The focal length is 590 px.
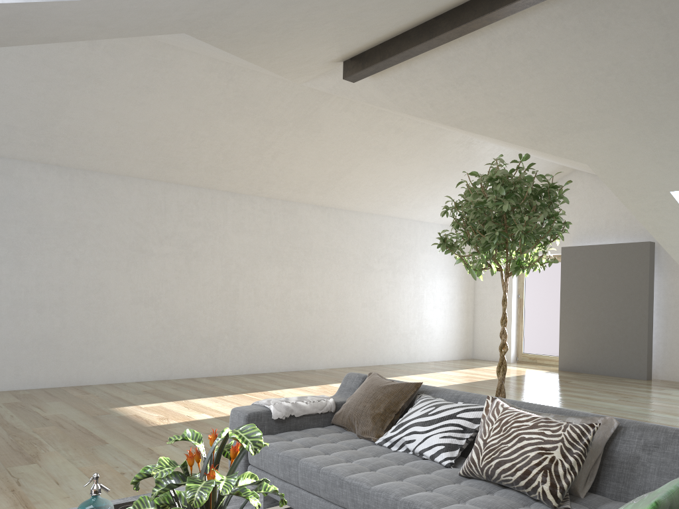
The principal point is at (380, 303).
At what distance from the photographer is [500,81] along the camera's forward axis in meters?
5.77

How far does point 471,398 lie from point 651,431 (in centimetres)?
94

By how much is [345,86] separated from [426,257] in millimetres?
5390

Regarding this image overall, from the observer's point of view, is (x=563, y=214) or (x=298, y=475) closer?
(x=298, y=475)

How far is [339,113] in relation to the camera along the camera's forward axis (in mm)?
7583

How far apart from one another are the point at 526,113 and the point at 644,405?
3.69 meters

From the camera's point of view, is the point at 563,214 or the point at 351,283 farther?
the point at 351,283

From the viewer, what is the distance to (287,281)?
9.55 meters

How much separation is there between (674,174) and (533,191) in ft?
12.5

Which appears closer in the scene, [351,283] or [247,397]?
[247,397]

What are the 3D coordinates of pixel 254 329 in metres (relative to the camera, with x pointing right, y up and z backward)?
(-1.96, -0.40, -9.17)

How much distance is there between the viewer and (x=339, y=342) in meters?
10.3

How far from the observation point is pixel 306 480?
274 cm

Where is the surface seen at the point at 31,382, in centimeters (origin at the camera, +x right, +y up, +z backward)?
(-426, -96, -718)

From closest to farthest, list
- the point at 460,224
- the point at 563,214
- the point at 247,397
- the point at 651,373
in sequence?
the point at 563,214 < the point at 460,224 < the point at 247,397 < the point at 651,373

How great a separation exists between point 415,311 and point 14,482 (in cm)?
843

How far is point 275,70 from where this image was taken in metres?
5.60

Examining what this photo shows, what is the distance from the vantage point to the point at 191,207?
8469 millimetres

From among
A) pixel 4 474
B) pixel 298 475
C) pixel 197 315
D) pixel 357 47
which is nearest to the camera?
pixel 298 475

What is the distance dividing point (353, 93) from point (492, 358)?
277 inches

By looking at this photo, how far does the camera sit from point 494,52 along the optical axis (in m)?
5.41

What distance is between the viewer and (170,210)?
827 cm

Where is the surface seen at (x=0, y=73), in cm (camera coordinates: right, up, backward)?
(-371, 225, -576)
